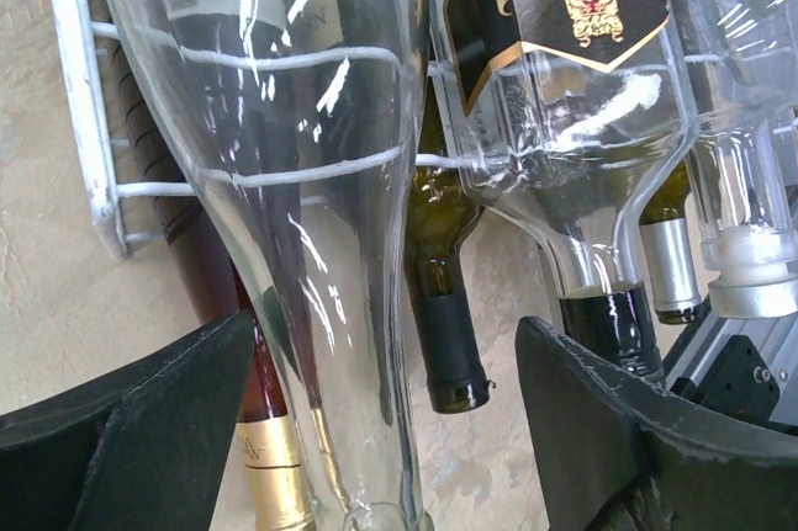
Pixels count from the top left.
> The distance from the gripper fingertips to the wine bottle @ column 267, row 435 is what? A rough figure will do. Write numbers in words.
One hundred three millimetres.
